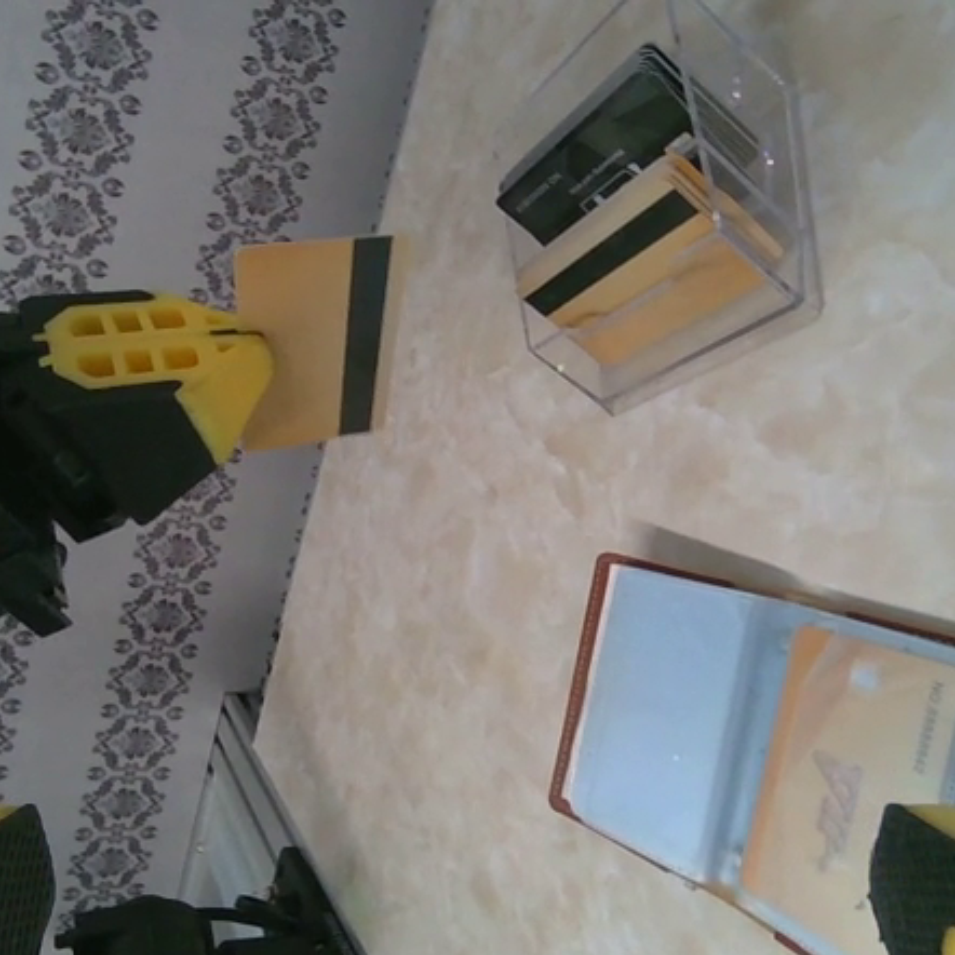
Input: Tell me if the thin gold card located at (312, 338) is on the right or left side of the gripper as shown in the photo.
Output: left
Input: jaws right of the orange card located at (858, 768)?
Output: nope
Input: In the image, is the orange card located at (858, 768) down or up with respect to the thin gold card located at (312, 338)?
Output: down
